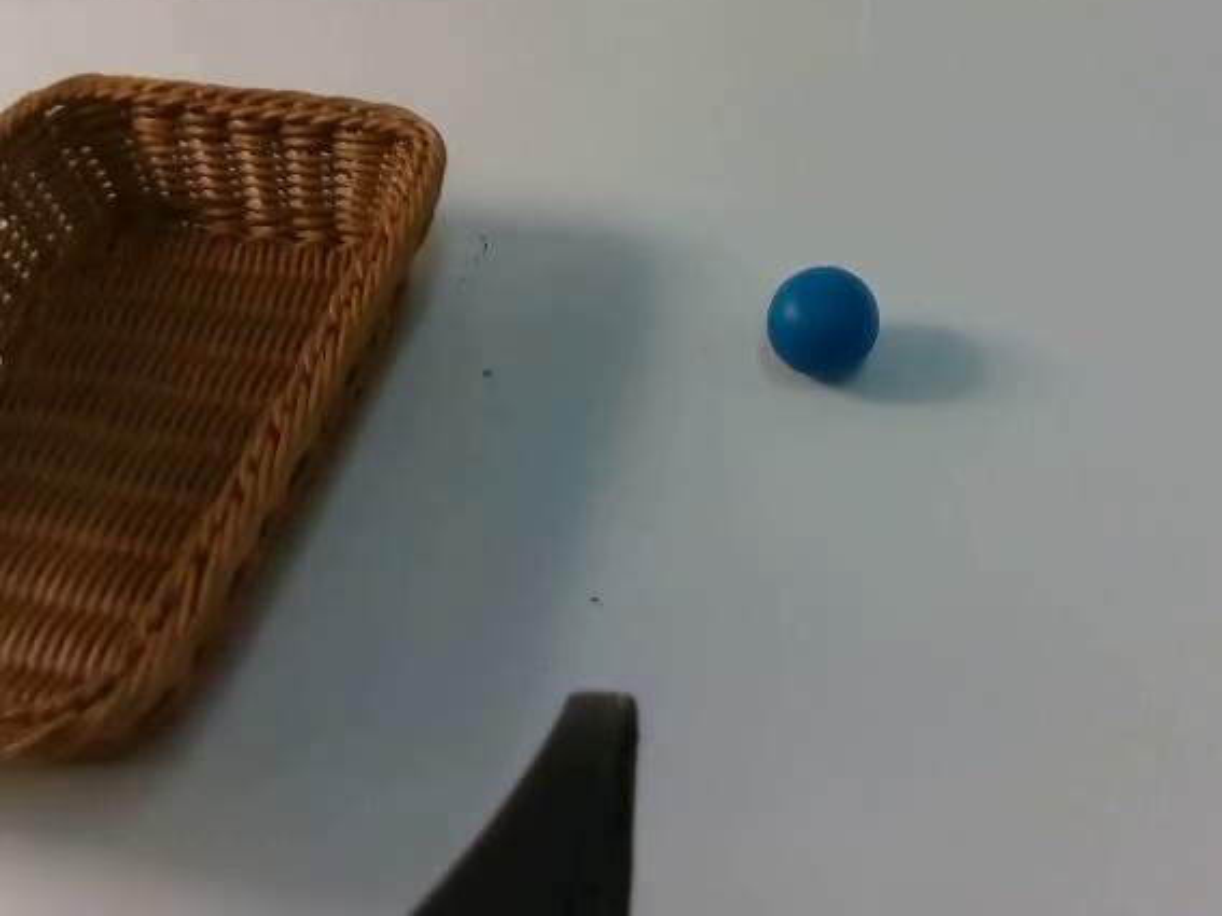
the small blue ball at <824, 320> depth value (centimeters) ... 51
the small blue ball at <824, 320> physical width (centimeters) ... 4
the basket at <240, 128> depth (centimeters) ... 56
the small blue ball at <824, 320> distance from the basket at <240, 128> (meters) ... 0.26
